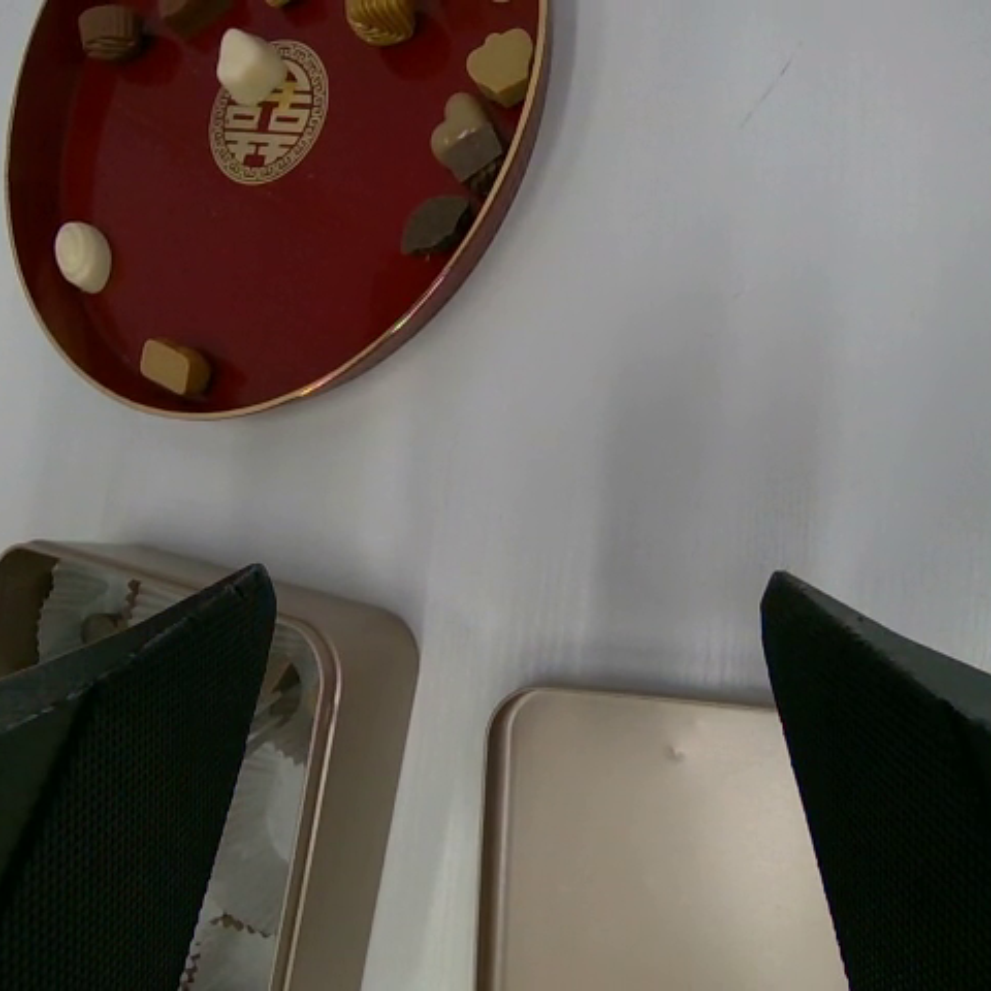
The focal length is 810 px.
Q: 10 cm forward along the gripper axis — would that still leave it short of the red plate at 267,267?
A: yep
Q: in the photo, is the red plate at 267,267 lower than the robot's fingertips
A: nope
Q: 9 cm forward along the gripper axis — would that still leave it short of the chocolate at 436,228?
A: yep
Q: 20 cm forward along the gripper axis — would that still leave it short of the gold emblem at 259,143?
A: yep
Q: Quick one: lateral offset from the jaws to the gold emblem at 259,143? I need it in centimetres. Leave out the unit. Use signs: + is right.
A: -12.6
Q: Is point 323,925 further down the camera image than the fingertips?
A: yep
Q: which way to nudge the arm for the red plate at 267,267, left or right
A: left
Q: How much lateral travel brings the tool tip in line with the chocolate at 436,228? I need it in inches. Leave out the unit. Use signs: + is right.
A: -1.4
